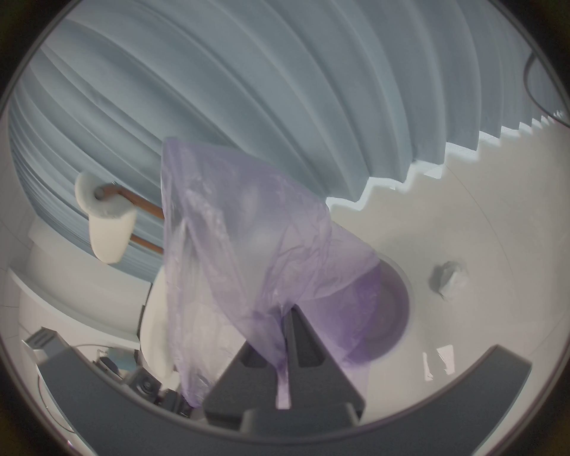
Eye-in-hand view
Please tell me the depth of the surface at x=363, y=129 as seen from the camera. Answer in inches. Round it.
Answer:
Its depth is about 16 in.
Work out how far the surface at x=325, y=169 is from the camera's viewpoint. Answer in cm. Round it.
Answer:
Estimated at 49 cm.
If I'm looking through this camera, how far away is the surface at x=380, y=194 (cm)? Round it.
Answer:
Somewhere near 55 cm.
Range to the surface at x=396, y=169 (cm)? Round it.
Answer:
Roughly 46 cm.
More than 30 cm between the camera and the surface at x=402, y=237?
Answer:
Yep
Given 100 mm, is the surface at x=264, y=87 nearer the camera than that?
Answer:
Nope
